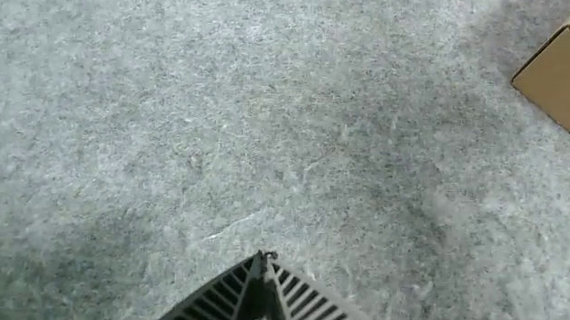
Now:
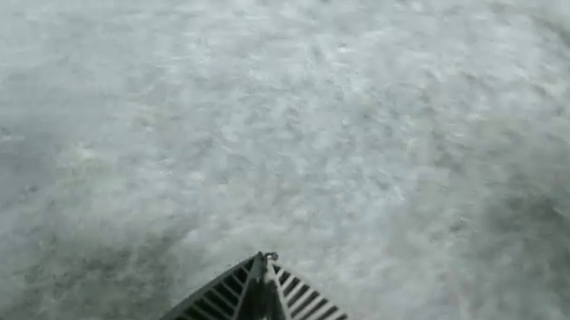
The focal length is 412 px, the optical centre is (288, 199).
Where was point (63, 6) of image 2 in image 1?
out of view
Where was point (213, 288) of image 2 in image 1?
on the gripper
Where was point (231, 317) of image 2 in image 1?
on the gripper
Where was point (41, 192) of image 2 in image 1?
out of view
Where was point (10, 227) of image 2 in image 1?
out of view
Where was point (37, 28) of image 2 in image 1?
out of view
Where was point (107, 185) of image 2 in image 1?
out of view
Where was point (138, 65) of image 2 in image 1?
out of view
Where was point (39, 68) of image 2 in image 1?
out of view
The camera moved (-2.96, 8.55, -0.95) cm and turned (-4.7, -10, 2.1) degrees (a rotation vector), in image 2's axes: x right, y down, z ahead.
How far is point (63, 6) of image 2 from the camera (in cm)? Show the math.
Same point in image 1: out of view, so can't triangulate
Depth: about 22.9 cm
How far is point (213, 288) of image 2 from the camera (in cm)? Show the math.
Same point in image 1: it moves with the camera, so can't triangulate
Depth: about 11.2 cm
